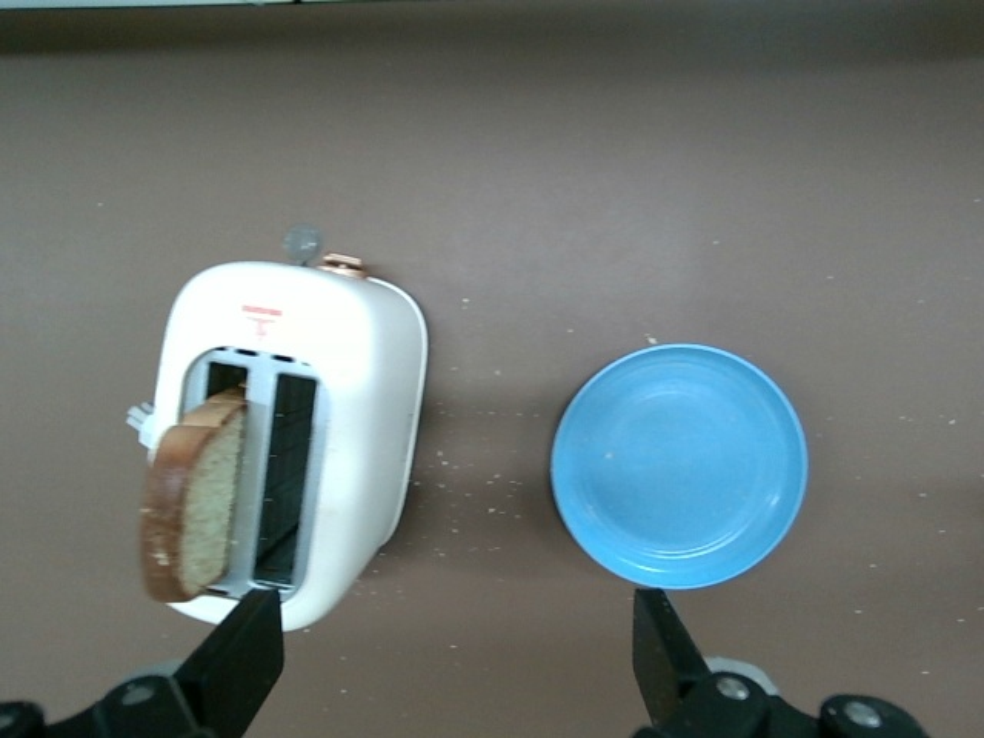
Q: Tell me which way, left or right, the TCP should go for the blue plate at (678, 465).
A: Looks like right.
Q: Which way to the bread slice from the tool tip, left or right?
A: My answer: left.
Q: Along the direction of approach, how far does the blue plate lie ahead of the tips?
A: The blue plate: 32.2 cm.
